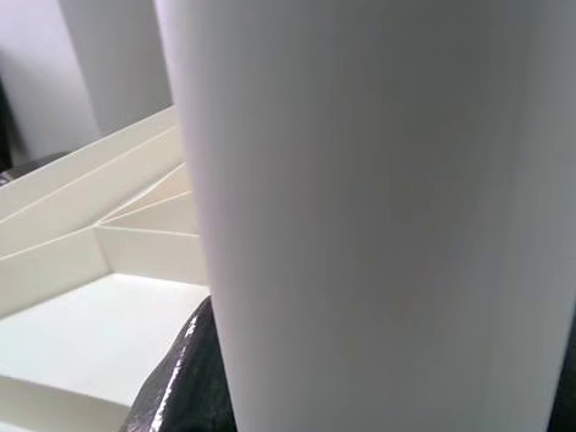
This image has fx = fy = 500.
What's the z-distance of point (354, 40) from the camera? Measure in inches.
1.6 in or so.
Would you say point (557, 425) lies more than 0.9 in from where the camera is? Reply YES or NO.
YES.
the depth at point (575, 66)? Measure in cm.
That's 4.3 cm.
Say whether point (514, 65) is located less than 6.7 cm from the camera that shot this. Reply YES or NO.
YES.
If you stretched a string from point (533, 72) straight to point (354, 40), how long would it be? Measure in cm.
Straight line: 1.6 cm.
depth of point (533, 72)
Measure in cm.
The camera is 4.2 cm from point (533, 72).
